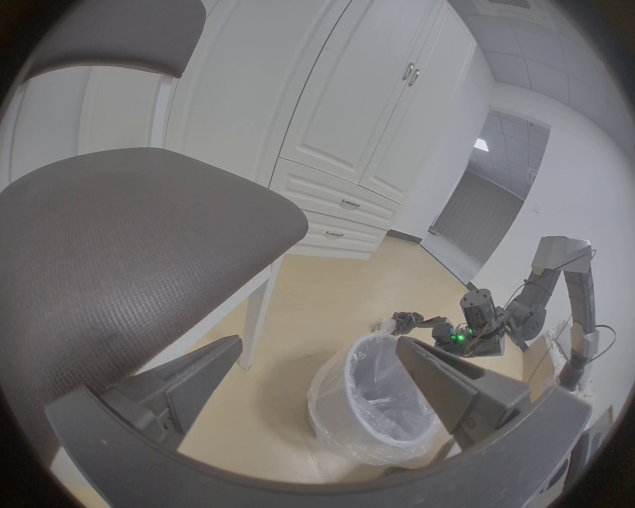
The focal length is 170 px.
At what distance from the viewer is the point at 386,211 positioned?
94.6 centimetres

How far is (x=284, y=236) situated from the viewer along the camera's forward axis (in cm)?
13.3

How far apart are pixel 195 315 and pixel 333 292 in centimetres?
73.9

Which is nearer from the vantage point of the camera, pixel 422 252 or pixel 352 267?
pixel 352 267

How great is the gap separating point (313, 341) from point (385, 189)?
2.655 ft

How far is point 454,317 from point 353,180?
1.198 metres

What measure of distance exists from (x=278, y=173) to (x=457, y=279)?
2360 millimetres

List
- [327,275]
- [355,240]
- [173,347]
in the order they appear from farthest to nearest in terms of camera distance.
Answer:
[355,240] → [327,275] → [173,347]

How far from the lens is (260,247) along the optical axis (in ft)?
0.348

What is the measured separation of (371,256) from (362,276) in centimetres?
35.2

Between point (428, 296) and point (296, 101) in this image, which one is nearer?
point (296, 101)

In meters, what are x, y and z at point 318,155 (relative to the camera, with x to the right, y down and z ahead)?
(0.003, -0.392, 0.618)

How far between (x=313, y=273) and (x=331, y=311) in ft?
0.755

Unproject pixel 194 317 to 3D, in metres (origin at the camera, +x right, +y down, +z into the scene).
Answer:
(-0.056, 0.029, 0.065)

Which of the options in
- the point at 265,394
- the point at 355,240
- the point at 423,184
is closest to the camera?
the point at 265,394

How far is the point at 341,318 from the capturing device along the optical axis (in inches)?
26.10

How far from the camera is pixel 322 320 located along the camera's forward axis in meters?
0.624

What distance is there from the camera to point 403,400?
0.279 metres

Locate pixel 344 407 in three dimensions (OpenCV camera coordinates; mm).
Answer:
(38, 220, 192)

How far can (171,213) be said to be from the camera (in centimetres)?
8.7

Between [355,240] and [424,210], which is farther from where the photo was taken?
[424,210]

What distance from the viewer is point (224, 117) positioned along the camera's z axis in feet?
1.355

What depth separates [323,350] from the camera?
1.697 feet
